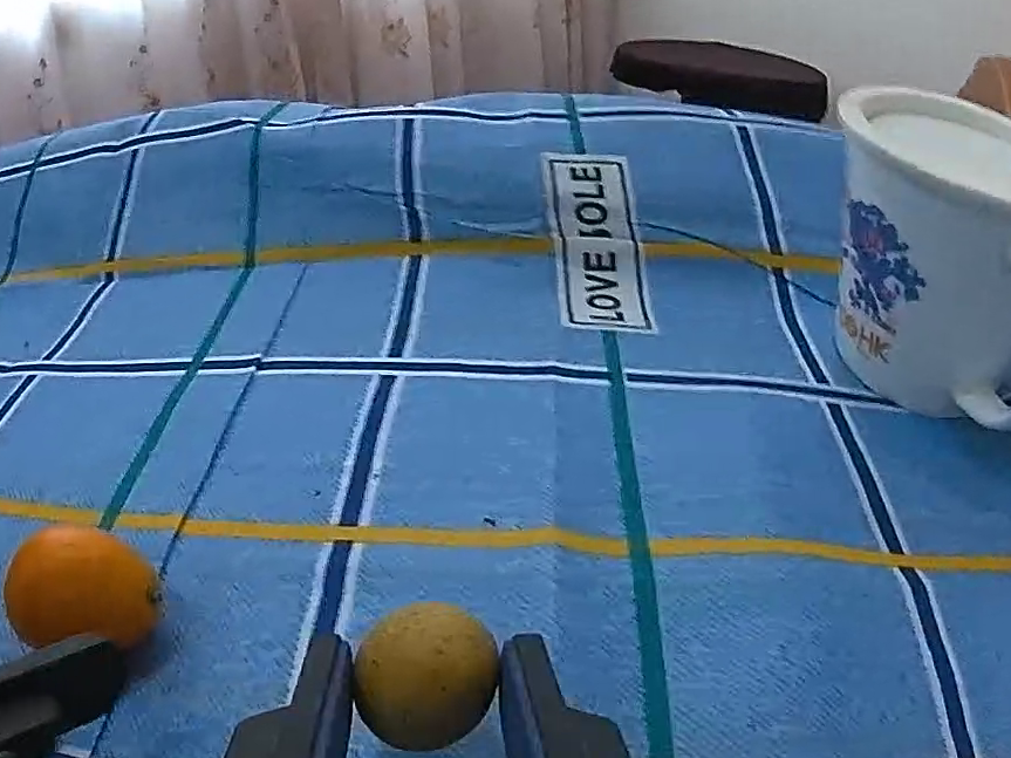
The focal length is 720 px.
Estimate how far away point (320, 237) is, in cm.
30.8
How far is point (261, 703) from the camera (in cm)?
15.2
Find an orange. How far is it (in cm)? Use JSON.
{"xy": [75, 581], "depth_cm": 15.3}
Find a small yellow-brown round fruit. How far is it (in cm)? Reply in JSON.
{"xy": [427, 660], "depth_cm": 11.4}
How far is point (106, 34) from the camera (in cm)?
100.0
